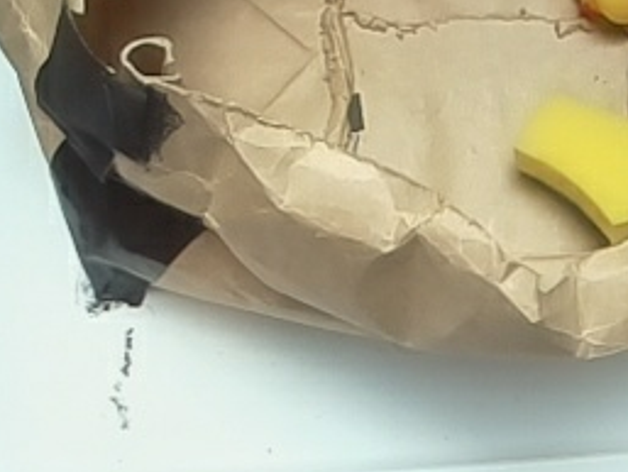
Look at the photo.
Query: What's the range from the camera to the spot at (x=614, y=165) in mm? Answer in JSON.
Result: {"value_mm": 282}
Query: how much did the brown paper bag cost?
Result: can't tell from the photo
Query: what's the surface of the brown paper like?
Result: it's wrinkled and creased, with rough edges.
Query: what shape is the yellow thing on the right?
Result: it looks like a thick, curved block with flat sides.
